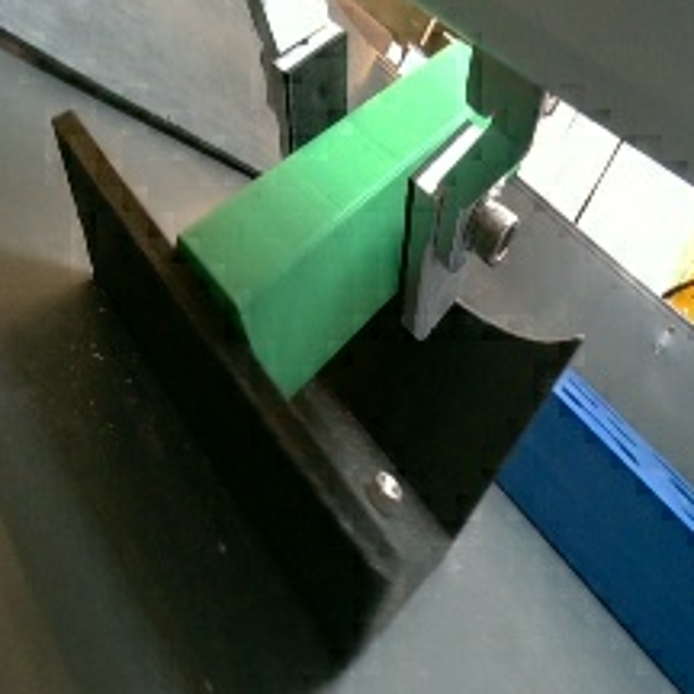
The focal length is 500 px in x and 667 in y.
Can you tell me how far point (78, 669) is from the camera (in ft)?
0.26

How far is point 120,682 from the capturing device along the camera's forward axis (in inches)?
3.26

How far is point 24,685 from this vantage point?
7.4cm

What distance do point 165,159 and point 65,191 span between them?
11.7 cm

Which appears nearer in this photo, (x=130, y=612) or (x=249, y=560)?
(x=130, y=612)

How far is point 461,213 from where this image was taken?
4.37 inches

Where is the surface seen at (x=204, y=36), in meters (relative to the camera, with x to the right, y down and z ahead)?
(-0.107, -0.174, 0.370)

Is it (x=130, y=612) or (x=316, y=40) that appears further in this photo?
(x=316, y=40)

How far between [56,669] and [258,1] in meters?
0.11

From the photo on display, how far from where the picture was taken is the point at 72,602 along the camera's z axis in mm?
87

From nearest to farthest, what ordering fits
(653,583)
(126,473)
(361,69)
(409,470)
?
(126,473), (409,470), (653,583), (361,69)

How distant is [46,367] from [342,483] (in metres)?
0.08

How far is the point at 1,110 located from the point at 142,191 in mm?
60

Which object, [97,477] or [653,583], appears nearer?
[97,477]

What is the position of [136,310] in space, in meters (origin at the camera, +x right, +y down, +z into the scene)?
(-0.055, -0.007, 0.131)

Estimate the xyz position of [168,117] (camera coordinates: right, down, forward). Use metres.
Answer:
(-0.120, -0.116, 0.334)

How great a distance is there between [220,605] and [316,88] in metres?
0.10

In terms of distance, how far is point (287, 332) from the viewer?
111 mm

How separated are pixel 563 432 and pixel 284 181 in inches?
8.12

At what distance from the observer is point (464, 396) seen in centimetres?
17.6

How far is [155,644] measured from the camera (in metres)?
0.09

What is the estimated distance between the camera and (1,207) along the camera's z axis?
154mm

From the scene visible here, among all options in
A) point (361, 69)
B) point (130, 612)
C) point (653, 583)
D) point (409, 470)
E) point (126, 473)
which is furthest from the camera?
point (361, 69)
